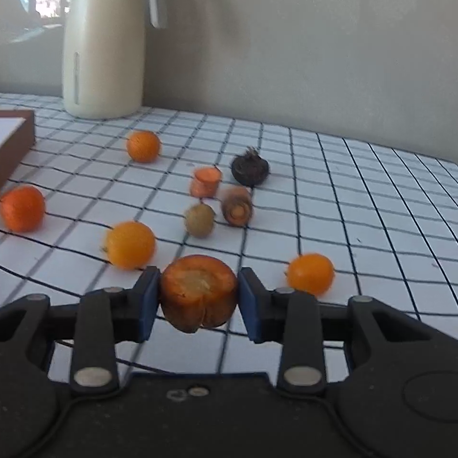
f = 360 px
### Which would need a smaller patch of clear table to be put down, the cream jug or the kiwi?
the kiwi

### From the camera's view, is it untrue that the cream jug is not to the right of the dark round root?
no

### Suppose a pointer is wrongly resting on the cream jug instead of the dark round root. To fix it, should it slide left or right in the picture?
right

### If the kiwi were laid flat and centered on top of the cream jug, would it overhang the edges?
no

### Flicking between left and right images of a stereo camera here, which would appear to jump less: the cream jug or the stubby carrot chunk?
the cream jug

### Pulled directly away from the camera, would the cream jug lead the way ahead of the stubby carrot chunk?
yes

